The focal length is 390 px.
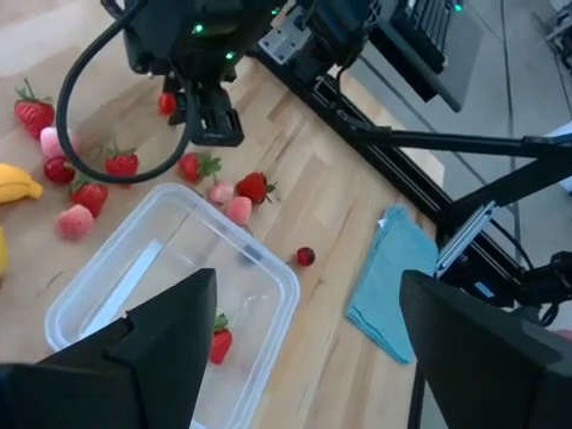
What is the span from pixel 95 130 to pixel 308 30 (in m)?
0.347

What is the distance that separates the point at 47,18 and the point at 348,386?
539mm

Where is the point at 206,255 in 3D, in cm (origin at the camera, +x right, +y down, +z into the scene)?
(-8.5, 4.4, 41.2)

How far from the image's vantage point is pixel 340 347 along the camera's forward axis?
46.6 centimetres

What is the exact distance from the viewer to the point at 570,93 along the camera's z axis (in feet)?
13.663

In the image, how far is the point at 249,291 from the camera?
0.424 metres

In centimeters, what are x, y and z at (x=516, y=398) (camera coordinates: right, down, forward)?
(3.8, 3.1, 6.4)

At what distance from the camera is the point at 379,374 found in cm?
48.4

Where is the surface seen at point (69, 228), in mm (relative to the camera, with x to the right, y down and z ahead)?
(-186, 12, 325)

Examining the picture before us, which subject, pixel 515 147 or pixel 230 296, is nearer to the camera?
pixel 230 296

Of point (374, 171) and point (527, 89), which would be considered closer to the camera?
point (374, 171)

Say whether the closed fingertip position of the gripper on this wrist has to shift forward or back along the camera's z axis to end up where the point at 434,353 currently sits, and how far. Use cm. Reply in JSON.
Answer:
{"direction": "back", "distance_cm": 2.0}

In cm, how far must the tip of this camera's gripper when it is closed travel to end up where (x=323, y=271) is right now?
39.8

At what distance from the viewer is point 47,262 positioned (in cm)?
31.9

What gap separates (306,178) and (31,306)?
372mm

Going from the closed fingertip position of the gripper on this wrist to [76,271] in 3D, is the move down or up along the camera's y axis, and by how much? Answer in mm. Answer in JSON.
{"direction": "down", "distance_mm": 29}

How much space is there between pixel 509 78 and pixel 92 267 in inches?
162.72

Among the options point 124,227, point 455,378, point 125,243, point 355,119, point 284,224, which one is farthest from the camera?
point 355,119

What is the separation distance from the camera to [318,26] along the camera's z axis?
537 mm

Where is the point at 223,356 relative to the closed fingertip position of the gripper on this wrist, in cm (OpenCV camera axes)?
(-6.6, 11.3, 24.7)

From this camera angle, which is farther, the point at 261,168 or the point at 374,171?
the point at 374,171

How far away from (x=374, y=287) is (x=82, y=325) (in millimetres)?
364

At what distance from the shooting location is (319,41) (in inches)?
22.11

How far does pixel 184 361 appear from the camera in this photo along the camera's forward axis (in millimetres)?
78

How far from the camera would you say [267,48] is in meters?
0.605

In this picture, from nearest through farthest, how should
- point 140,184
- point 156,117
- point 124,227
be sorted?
point 124,227 < point 140,184 < point 156,117

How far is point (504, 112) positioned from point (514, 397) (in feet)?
11.637
